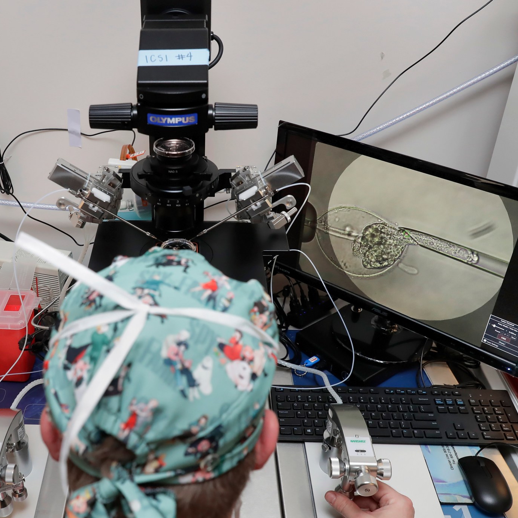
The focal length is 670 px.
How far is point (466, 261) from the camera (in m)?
1.072
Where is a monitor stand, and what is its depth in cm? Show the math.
Location: (366, 343)
Edge pixels: (296, 337), (418, 353)
Size in the image = sqrt((418 - 296)^2 + (353 - 337)^2) = 123 px
Real size: about 23.2 cm
Depth = focal length * real size / size in the image = 670 * 23.2 / 123 = 126.4 cm
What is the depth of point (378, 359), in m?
1.242
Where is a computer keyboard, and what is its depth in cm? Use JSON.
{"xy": [406, 415], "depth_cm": 111.9}
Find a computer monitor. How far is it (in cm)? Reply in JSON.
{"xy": [432, 246], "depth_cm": 110.4}
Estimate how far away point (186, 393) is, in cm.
61.1
